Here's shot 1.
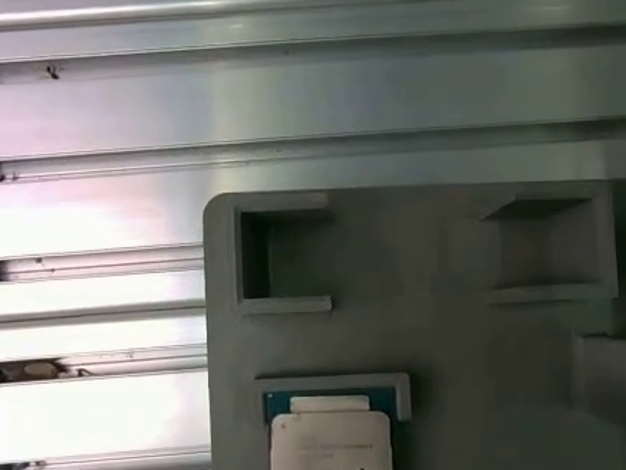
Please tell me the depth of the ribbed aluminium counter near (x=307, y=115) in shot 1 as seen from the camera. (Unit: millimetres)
233

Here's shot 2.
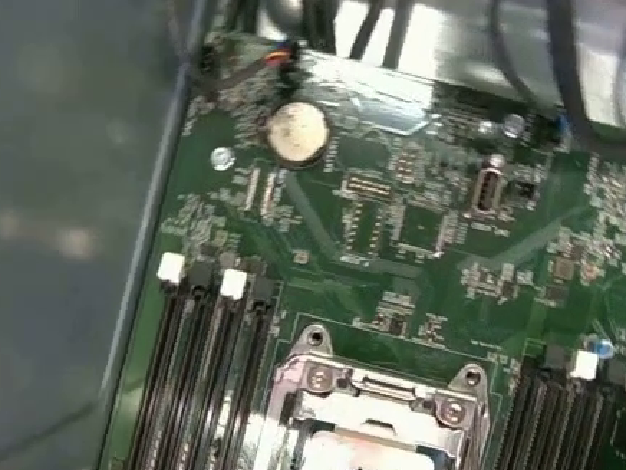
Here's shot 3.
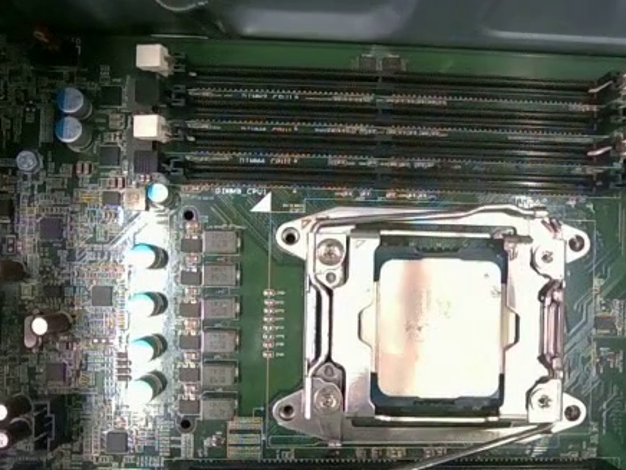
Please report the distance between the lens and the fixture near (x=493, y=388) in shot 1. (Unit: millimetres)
213

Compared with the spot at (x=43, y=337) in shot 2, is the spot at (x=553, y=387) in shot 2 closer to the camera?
no

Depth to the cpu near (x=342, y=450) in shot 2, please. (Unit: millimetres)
187

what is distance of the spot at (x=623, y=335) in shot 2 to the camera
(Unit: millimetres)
193

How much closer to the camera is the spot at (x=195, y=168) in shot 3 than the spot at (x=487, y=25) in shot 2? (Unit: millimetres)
33

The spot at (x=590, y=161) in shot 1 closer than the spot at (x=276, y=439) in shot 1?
no

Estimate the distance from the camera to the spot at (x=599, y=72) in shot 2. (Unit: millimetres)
213

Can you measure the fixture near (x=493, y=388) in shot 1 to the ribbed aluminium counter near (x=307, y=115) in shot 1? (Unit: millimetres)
130

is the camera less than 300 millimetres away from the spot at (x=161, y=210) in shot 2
yes

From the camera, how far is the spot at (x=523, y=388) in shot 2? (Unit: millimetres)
190

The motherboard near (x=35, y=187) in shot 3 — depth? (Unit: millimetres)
185

